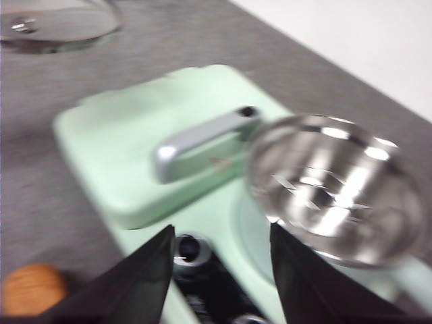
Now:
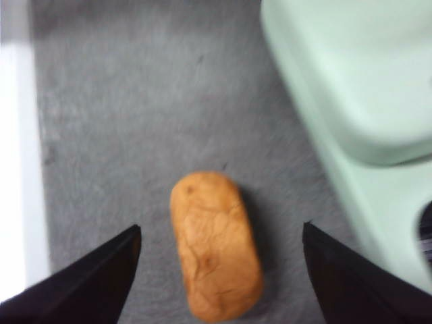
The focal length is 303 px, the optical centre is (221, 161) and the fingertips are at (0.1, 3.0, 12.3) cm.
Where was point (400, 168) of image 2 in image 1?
[148, 229]
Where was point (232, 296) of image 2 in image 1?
out of view
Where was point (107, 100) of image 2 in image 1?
out of view
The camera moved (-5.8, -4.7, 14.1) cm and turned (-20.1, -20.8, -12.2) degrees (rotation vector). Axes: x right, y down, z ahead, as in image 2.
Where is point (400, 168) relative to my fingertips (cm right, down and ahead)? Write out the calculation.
Match in image 1: (148, 229)
Lens distortion: small
Corrected for the turn = (148, 229) rotated by (20.1, 20.8, 12.2) degrees = (259, 116)
Parallax in x = 259 - 400 = -141 px
Pixels from centre = 259 - 221 = 38 px
Depth = (focal length * move right - pixels from centre * move ahead) / parallax = (303 * (-5.8) - 38 * 14.1) / (-141) = (-1757.4 - 535.8) / (-141) = -2293.2 / (-141) = 16.3 cm
Right of the camera = (x - centre x) * depth / focal length = (400 - 221) * 16.3 / 303 = 9.6 cm
Down from the camera = (y - centre y) * depth / focal length = (168 - 161) * 16.3 / 303 = 0.4 cm
Offset = (right, down, depth) - fingertips = (9.6, 0.4, 16.3) - (0.1, 3.0, 12.3) = (9.5, -2.6, 4.0) cm
Between the fingers? no
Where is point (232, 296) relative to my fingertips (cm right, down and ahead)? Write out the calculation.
Match in image 1: out of view, so can't triangulate
Depth by eye ≈ 16.1 cm
Right of the camera = (x - centre x) * depth / focal length = (232 - 221) * 16.1 / 303 = 0.6 cm
Down from the camera = (y - centre y) * depth / focal length = (296 - 161) * 16.1 / 303 = 7.2 cm
Offset = (right, down, depth) - fingertips = (0.6, 7.2, 16.1) - (0.1, 3.0, 12.3) = (0.5, 4.2, 3.8) cm
Between the fingers? no
